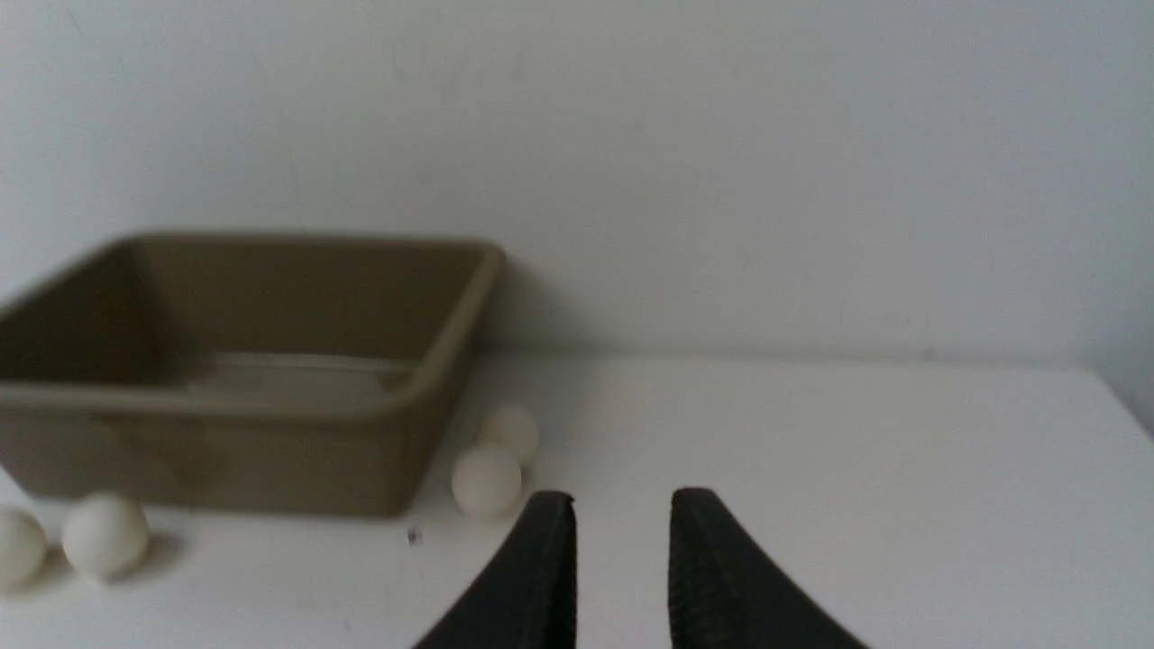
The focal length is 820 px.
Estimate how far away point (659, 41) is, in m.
0.54
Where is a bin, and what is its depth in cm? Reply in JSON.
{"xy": [234, 366], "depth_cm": 63.4}
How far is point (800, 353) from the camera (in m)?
0.64
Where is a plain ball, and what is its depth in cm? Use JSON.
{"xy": [105, 524], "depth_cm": 43.1}
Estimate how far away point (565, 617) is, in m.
0.10
